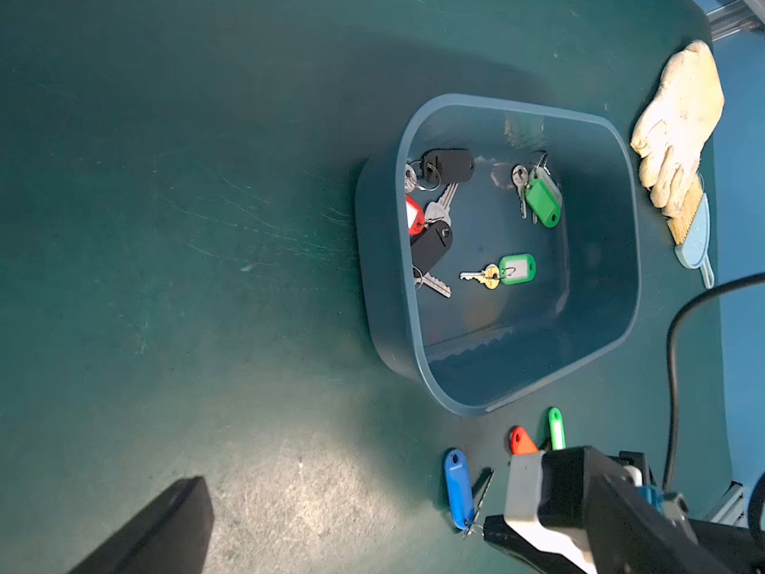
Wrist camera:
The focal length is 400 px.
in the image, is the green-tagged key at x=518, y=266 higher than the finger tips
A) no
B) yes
B)
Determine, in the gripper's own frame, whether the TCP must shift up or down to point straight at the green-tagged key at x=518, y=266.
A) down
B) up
A)
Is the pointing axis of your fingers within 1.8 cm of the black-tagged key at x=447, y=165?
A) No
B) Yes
A)
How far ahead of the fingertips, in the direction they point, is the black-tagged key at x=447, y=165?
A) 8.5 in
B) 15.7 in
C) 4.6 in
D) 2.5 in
A)
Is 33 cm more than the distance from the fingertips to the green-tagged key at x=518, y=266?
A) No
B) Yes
B)
